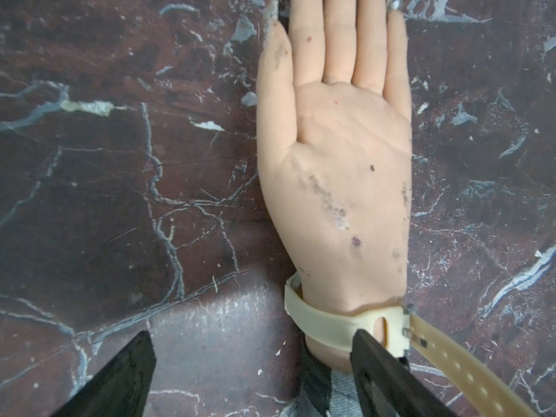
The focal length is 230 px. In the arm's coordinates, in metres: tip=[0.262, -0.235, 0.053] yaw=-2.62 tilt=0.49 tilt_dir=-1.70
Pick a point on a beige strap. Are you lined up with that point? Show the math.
Beige strap: at (489, 394)
Where the gripper would land: (230, 296)
Gap right in the picture ≈ 0.060 m
Gap up in the picture ≈ 0.000 m
Picture right, in the arm's axes = (cos(yaw), sin(yaw)) = (cos(-2.62), sin(-2.62)) = (-0.867, -0.498)
Picture up, in the arm's axes = (-sin(yaw), cos(yaw)) = (0.498, -0.867)
Move = gap right * picture right + gap up * picture up = 0.060 * (-0.867, -0.498) + 0.000 * (0.498, -0.867) = (-0.052, -0.030) m
Goal = tip + move = (0.262, -0.235) + (-0.052, -0.030) = (0.210, -0.265) m
Length of the move = sqrt((-0.052)^2 + (-0.030)^2) = 0.060 m
Lined up (within 0.02 m)? 0.060 >= 0.02, so no
